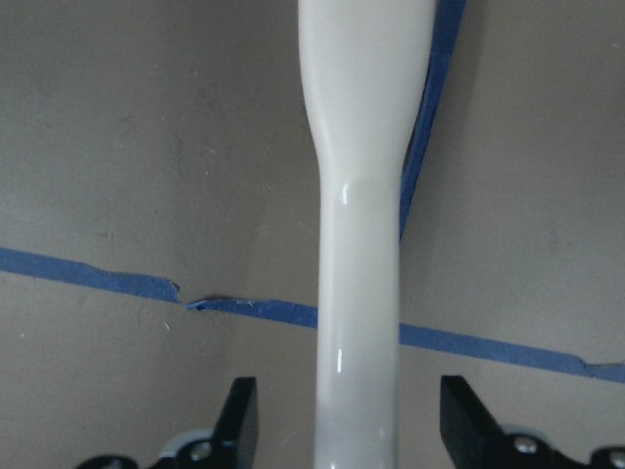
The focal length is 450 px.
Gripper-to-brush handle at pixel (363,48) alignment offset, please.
The offset is 1 mm right and 113 mm up.
